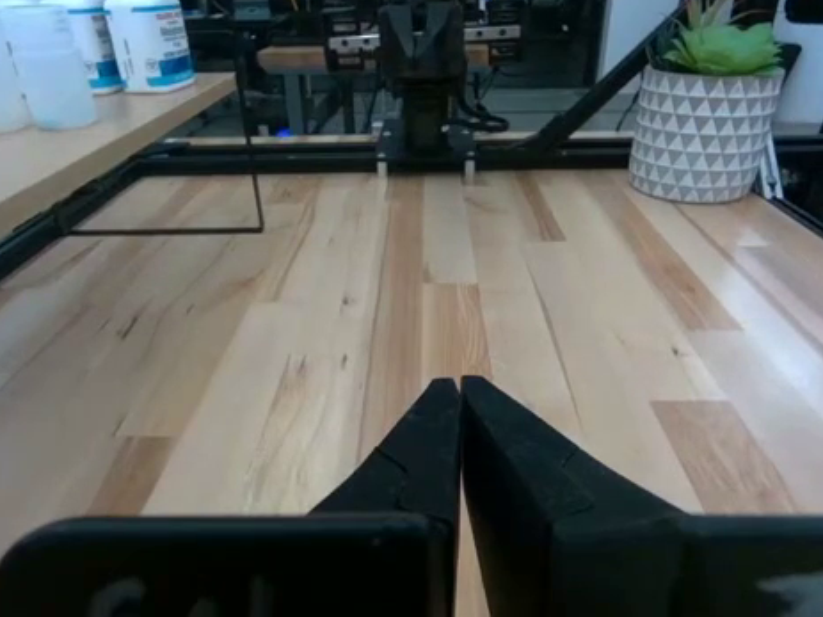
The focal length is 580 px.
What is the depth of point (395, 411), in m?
0.331
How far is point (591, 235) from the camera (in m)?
0.536
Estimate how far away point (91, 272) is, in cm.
49.7
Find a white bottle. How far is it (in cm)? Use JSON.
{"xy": [144, 15], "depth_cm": 38.5}
